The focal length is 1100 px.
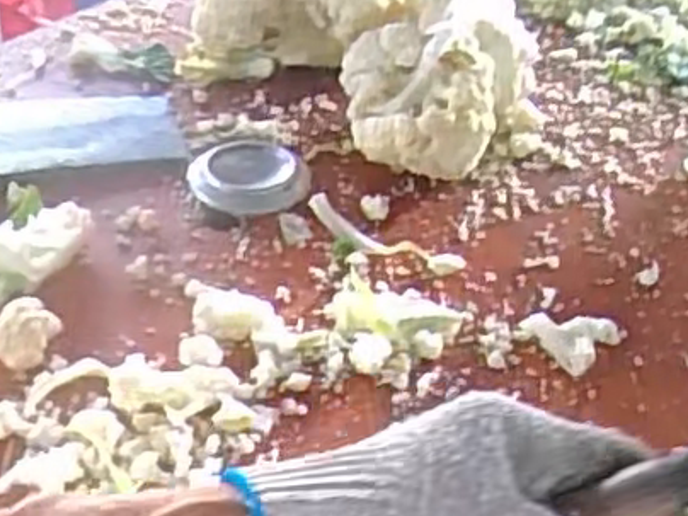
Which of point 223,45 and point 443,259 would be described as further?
point 223,45

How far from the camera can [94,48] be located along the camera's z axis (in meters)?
0.670

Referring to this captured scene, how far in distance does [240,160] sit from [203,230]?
56mm

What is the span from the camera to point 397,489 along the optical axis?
0.302m

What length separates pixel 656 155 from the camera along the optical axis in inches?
23.92

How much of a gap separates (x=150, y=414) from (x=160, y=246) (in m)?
0.113

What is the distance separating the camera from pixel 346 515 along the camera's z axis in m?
0.296

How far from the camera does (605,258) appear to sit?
21.02 inches

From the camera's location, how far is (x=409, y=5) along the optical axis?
605mm

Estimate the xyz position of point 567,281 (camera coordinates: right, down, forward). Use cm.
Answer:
(10.6, 1.1, 51.9)

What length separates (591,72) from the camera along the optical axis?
2.221ft

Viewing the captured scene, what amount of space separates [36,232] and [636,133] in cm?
33.8

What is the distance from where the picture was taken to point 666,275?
52.8cm

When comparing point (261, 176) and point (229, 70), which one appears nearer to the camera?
point (261, 176)

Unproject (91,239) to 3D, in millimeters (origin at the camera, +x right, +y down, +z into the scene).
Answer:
(-120, -9, 523)

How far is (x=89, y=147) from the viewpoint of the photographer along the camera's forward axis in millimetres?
595

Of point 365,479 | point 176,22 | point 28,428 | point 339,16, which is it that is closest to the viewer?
point 365,479

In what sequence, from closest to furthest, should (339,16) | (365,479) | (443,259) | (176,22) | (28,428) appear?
(365,479) < (28,428) < (443,259) < (339,16) < (176,22)

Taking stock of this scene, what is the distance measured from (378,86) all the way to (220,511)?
0.317m

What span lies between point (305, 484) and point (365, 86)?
12.05 inches

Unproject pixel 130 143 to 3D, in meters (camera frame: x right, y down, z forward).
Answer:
(-0.116, -0.062, 0.595)

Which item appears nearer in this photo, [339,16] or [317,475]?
[317,475]

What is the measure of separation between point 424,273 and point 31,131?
24.6cm
